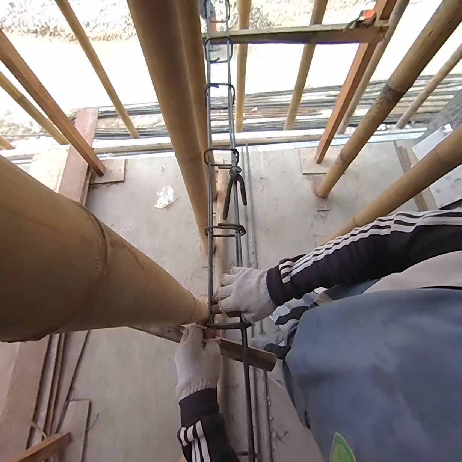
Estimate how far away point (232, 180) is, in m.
0.678
